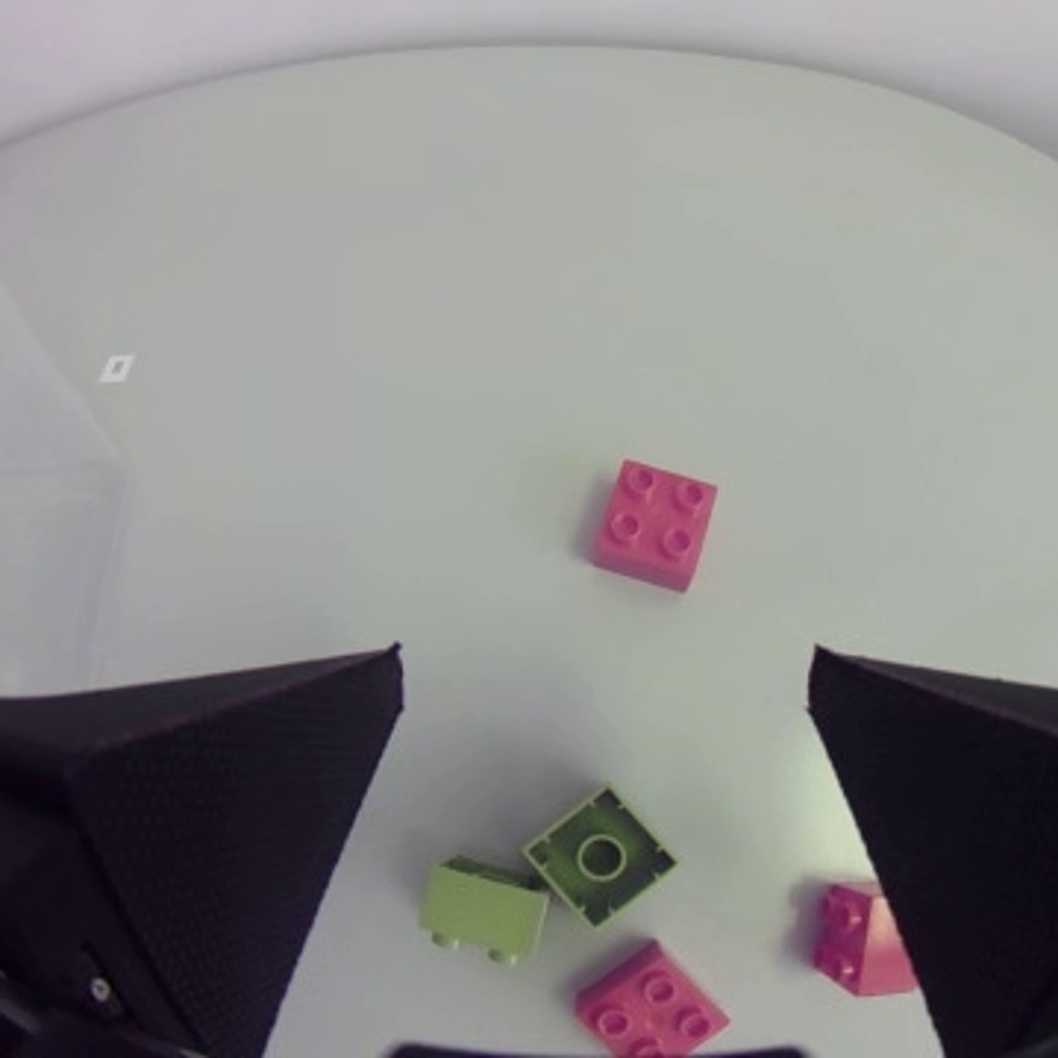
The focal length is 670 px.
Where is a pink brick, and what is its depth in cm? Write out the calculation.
Position in the image: (650, 539)
Opposite edges: (638, 578), (669, 474)
Size in the image = √((669 - 638)² + (578 - 474)²) = 109 px
Real size ≈ 3.4 cm
Depth = focal length · real size / size in the image = 670 · 3.4 / 109 = 20.9 cm
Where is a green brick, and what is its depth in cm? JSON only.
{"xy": [598, 856], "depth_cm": 16.5}
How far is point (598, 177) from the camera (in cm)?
29.9
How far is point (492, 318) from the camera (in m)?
0.260
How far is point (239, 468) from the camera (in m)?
0.229
